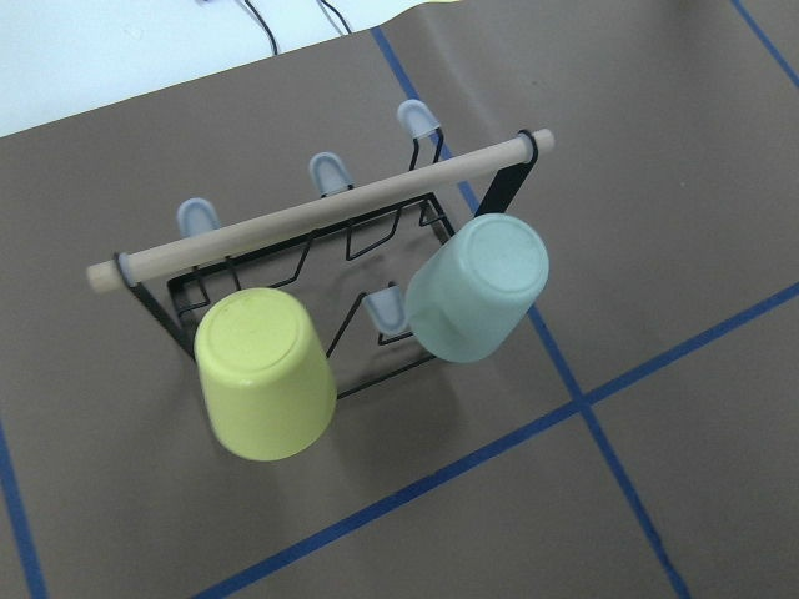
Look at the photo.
1. What size is the cup seen at [267, 383] along its longest edge? Give it in mm. A rough figure will do.
Around 98 millimetres.
2. How wide is the cup seen at [267, 383] where the fingers would close on it? Give it in mm. A rough figure will do.
Around 64 millimetres.
3. How far into the scene is the cup seen at [267, 383], counting from the camera? Give it in mm. A rough figure will do.
Around 280 millimetres.
